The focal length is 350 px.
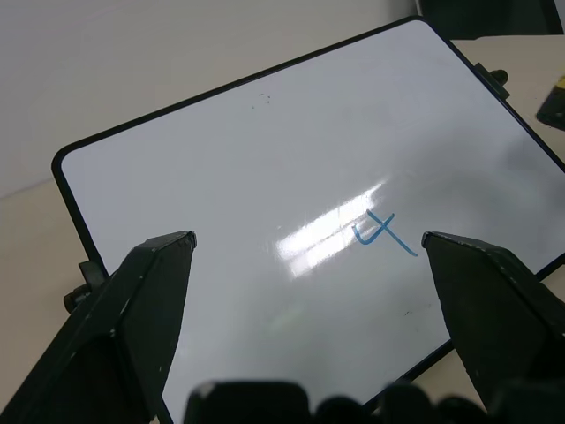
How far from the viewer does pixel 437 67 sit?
256 millimetres

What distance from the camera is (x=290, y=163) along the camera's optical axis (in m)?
0.213

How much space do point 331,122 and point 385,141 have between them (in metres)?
0.037

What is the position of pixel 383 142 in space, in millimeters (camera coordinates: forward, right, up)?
(225, 66, 46)

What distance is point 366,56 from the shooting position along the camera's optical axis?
0.252 metres

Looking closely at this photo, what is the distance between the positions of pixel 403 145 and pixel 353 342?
0.128m

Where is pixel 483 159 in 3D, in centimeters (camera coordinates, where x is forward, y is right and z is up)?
(22.9, 13.4, 3.7)

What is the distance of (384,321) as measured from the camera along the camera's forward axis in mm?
181

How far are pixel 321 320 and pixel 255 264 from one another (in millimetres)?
45

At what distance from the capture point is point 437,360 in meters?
0.175

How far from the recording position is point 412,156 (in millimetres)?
223

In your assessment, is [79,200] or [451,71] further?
[451,71]

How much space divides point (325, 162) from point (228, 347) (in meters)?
0.120

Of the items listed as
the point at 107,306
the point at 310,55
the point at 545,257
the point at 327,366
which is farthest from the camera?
the point at 310,55

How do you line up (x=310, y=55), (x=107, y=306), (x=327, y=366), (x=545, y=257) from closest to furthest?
1. (x=107, y=306)
2. (x=327, y=366)
3. (x=545, y=257)
4. (x=310, y=55)

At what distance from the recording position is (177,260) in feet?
0.288

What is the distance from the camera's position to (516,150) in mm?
235

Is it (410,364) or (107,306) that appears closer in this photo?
(107,306)

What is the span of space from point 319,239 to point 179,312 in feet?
0.383

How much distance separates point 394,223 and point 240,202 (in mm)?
90

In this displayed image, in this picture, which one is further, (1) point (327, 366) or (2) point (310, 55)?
(2) point (310, 55)

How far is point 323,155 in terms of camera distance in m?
0.217

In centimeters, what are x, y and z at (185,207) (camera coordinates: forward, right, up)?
(19.6, -5.3, 0.4)
